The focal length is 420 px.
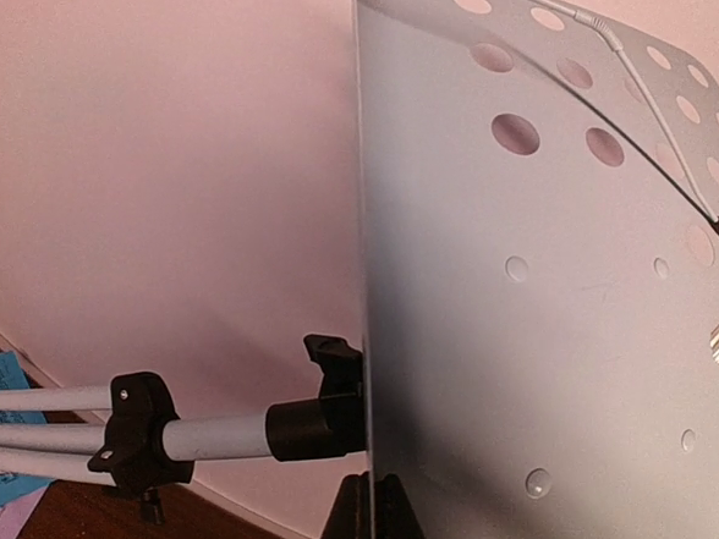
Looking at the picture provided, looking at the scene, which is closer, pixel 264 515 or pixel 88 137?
pixel 88 137

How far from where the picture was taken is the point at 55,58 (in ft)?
1.068

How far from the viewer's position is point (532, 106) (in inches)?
5.77

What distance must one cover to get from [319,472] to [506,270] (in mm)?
491

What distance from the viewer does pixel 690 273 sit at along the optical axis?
0.131 metres

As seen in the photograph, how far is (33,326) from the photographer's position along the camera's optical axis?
17.69 inches

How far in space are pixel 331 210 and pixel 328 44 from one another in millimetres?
153

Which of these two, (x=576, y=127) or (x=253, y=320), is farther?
(x=253, y=320)

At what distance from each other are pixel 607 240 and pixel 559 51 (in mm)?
99

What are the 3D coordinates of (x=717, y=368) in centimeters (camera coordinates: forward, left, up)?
(11.9, -14.2, -4.0)

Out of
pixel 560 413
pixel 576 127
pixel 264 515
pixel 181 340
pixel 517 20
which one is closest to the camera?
pixel 560 413

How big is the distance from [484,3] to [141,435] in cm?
25.4

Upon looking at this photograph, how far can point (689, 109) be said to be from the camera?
0.168 meters

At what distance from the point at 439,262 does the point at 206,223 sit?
0.327m

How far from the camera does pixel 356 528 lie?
0.222 feet

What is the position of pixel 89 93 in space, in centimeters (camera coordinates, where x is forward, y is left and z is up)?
(34.2, 28.1, 18.2)

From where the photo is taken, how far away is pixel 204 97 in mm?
346

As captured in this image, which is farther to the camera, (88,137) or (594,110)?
(88,137)

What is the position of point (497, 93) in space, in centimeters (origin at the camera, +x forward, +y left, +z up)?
(14.6, -5.4, 6.9)

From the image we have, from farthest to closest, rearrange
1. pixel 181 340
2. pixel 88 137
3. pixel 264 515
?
1. pixel 264 515
2. pixel 181 340
3. pixel 88 137

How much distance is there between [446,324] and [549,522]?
0.225ft

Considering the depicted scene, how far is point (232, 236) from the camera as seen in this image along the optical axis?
0.396 metres

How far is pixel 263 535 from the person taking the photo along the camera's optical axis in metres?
0.538
